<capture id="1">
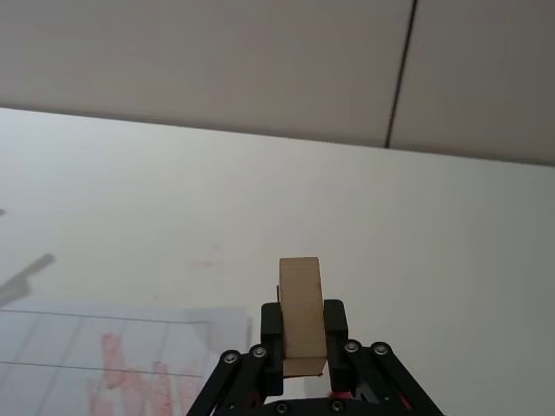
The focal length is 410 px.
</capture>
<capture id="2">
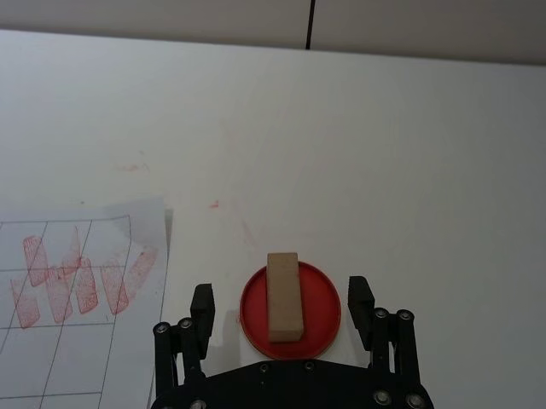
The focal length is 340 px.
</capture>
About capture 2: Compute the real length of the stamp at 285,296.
55 millimetres.
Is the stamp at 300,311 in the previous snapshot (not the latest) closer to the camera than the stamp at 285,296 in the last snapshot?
Yes.
